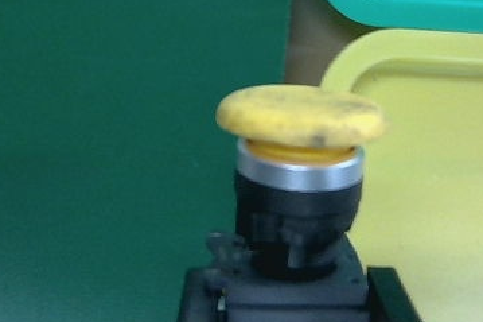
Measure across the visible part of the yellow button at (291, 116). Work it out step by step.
Real span: about 4.1 cm
Opposite edges: (217, 110), (385, 124)
Span in pixels = sqrt((385 - 217)^2 + (124 - 110)^2) = 169 px
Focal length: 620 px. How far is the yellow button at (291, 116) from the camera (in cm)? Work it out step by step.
Distance = focal length * real span / span in pixels = 620 * 4.1 / 169 = 15.0 cm
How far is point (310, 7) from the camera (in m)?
0.306
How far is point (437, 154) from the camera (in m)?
0.333
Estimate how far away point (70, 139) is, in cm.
23.2
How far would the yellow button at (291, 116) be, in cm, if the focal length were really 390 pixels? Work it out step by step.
Distance = focal length * real span / span in pixels = 390 * 4.1 / 169 = 9.5 cm
